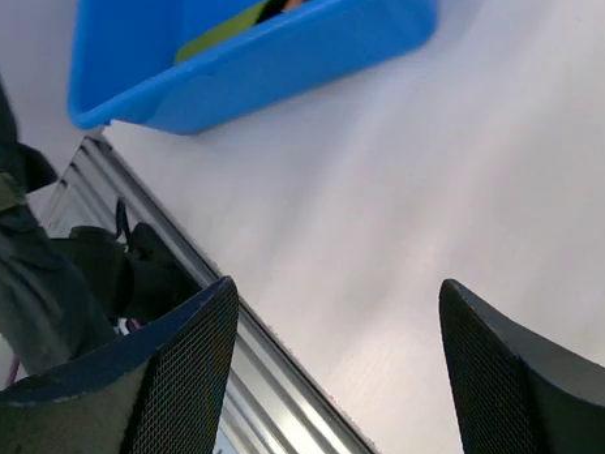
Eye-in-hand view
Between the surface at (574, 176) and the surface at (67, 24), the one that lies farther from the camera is the surface at (67, 24).
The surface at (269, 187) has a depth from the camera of 51.8 cm.
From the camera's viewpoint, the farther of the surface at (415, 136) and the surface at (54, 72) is the surface at (54, 72).
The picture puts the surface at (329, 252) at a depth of 45.7 cm.
